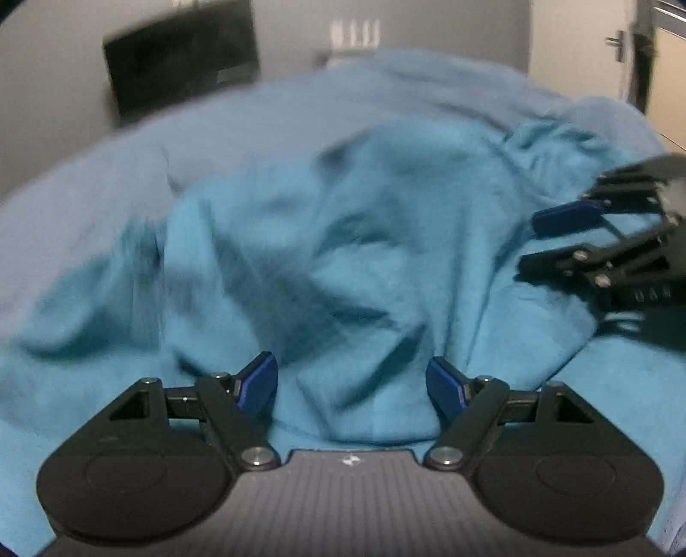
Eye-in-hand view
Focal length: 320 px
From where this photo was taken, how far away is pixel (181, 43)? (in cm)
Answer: Along the camera's viewing axis, pixel (181, 43) is 103.1 cm out.
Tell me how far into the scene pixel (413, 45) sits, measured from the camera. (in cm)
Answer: The distance between the lens and pixel (413, 45) is 151.6 cm.
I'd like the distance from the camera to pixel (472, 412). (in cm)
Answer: The camera sees pixel (472, 412) at a depth of 7.9 cm.
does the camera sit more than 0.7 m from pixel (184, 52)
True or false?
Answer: true
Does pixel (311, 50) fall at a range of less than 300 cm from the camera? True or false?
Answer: true
